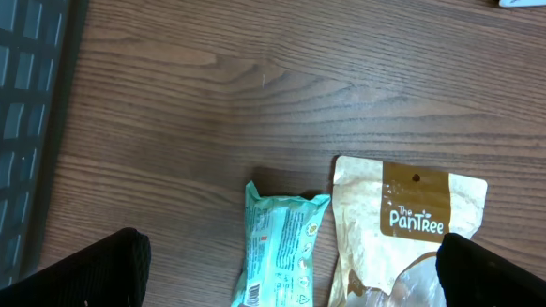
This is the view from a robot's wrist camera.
After a 10 cm push forward along its pointing axis, is the end effector still shy of the PanTree pouch near (x=401, y=204)?
(a) No
(b) Yes

b

After a 7.3 cm push forward along its pointing axis, is the end effector still shy of the green packet?
(a) Yes
(b) No

a

How far should the hand move laterally to line up with the PanTree pouch near (x=401, y=204)?
(a) 10.0 cm left
(b) 10.0 cm right

b

Sideways, where's the green packet compared to the fingertips?

0.7 cm left

